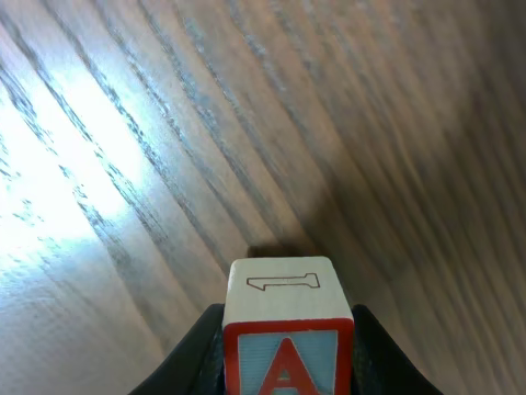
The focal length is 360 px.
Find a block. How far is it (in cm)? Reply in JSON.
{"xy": [288, 318], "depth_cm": 8.0}
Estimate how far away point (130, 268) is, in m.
0.113
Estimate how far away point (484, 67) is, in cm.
9.8
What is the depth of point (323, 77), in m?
0.098
